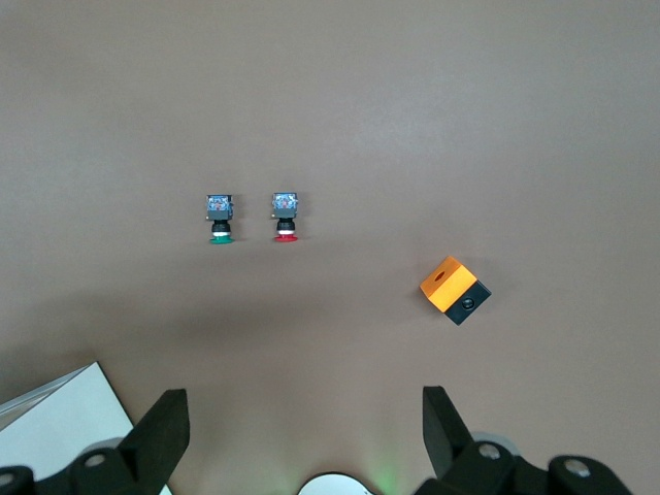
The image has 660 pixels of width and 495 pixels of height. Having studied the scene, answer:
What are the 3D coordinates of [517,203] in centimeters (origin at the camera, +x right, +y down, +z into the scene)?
(29.7, -7.3, 63.9)

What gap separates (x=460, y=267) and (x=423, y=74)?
0.982 ft

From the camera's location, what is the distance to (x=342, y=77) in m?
0.614

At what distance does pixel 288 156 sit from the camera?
2.098 feet

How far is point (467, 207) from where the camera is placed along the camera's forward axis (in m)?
0.644

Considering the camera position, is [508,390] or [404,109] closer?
[404,109]

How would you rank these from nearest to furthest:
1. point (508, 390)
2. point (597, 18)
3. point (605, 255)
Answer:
point (597, 18) → point (605, 255) → point (508, 390)

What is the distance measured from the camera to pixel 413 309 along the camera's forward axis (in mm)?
679

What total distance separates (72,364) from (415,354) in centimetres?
61.9

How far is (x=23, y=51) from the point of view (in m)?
0.624

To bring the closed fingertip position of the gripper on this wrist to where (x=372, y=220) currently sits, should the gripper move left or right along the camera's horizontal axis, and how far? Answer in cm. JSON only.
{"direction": "right", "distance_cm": 7.7}

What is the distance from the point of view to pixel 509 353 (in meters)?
0.687

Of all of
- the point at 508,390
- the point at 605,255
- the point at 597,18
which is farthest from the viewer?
the point at 508,390

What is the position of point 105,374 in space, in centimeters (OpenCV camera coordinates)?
(-41.4, 23.0, 72.2)

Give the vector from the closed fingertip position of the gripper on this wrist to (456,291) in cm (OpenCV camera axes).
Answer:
(19.5, 0.3, 42.9)

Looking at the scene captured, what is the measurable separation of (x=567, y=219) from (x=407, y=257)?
26.4 cm

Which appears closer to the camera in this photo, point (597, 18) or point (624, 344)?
point (597, 18)

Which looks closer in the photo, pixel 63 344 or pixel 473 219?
pixel 473 219

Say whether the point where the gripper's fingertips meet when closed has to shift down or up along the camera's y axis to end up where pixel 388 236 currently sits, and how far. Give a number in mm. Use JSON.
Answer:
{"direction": "up", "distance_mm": 80}

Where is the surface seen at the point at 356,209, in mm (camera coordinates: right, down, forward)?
(39, -64, 651)

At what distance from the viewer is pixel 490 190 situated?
0.637 metres

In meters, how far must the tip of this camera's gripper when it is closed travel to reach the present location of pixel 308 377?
0.572

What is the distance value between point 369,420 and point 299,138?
50.8 centimetres

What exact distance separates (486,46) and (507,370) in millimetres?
532

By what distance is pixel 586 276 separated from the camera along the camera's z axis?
2.155 feet

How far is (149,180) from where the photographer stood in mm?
655

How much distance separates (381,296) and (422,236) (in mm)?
122
